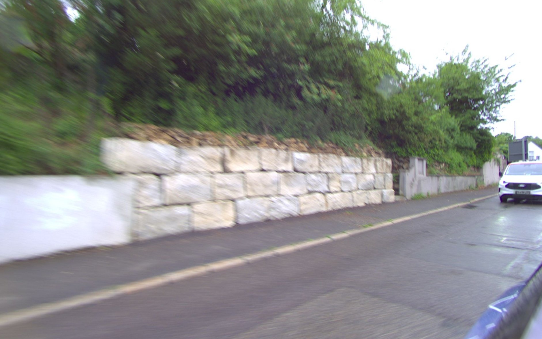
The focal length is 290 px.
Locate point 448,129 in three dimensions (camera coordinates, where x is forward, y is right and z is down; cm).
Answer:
(1977, 1223, -263)

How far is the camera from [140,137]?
22.5 ft

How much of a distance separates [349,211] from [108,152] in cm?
773

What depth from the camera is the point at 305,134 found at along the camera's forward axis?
1095 cm

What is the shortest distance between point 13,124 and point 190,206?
3699 mm

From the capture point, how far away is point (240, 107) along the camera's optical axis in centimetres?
937

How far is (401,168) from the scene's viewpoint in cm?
1441

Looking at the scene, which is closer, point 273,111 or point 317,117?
point 273,111

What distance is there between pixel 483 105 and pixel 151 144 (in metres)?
24.5

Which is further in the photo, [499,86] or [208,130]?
[499,86]

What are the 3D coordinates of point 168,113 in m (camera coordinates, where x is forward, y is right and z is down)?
(8.67, -3.13, -1.63)

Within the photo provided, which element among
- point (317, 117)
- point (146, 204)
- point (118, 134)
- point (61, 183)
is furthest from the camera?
point (317, 117)

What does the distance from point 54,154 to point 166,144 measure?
238cm

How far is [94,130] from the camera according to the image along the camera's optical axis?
6362 mm

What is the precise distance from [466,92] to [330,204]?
18358mm

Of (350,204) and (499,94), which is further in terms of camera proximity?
(499,94)

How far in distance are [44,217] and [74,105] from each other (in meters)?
3.60

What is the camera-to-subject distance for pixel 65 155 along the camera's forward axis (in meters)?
5.19

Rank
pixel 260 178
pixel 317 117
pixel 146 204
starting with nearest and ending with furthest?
pixel 146 204, pixel 260 178, pixel 317 117

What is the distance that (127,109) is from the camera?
718 cm

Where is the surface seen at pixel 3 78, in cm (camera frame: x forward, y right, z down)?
(630, -596, -196)

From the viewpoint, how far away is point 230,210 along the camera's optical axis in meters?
7.50

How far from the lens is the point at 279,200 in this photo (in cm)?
858
